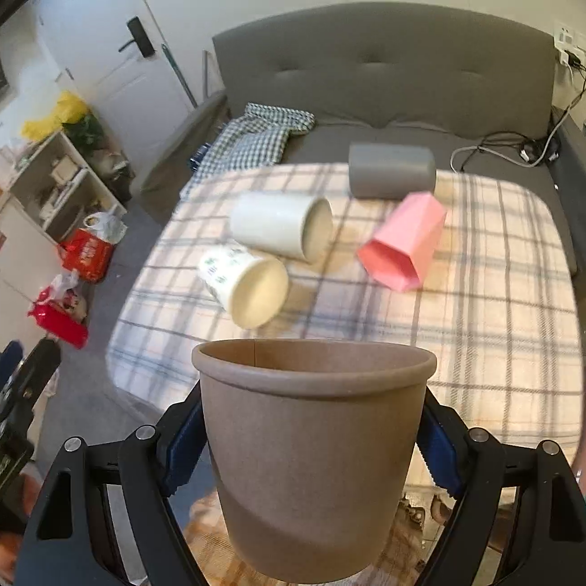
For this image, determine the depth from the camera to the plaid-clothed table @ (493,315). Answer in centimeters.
That's 23.5 centimeters.

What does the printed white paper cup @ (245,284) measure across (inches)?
2.7 inches wide.

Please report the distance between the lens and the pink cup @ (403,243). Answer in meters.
Close to 0.223 meters.

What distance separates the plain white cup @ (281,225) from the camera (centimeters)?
The camera is 26.1 centimeters from the plain white cup @ (281,225).

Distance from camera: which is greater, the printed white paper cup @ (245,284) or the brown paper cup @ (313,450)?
The printed white paper cup is the farther one.

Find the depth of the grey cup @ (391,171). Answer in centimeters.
About 28.0 centimeters.

